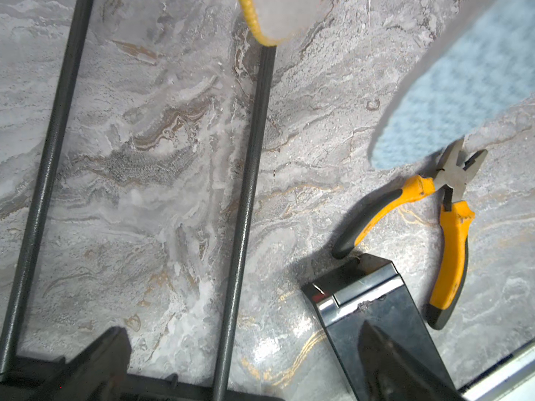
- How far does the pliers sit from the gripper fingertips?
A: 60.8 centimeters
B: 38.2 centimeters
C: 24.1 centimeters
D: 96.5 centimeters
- C
